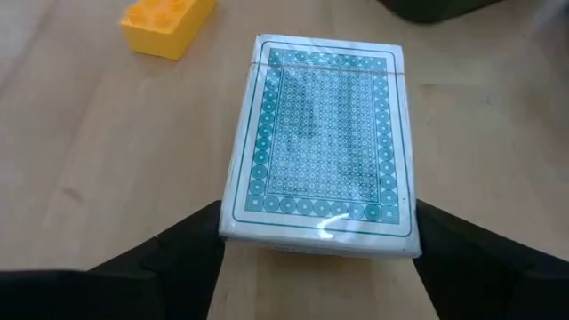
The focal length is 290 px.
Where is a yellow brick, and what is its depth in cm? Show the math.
Pixel: (161, 23)
Edge pixels: (123, 29), (198, 29)
Size in the image = 198 - 123 = 75 px
True size: about 4.3 cm
Depth = focal length * true size / size in the image = 290 * 4.3 / 75 = 16.6 cm
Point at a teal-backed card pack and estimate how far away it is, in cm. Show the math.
Pixel: (318, 196)
Edge pixels: (235, 138), (410, 153)
Size in the image = sqrt((410 - 235)^2 + (153 - 138)^2) = 176 px
True size: about 6.3 cm
Depth = focal length * true size / size in the image = 290 * 6.3 / 176 = 10.4 cm
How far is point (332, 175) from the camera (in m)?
0.100
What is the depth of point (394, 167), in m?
0.101
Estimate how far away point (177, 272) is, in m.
0.067
